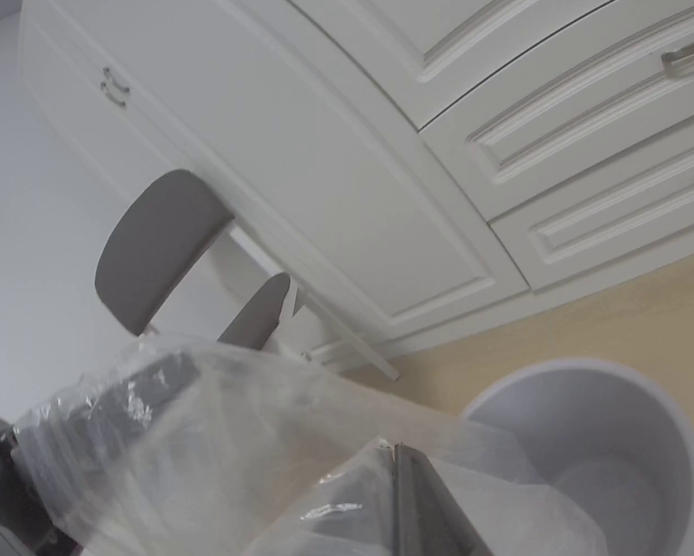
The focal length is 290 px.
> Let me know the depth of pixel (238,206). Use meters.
0.647 m
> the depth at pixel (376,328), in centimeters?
76.4 cm
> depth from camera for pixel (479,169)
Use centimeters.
39.1 cm
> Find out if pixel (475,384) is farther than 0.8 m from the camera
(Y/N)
N
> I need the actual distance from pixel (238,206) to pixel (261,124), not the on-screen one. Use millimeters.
214 mm
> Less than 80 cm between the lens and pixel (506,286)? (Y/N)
Y
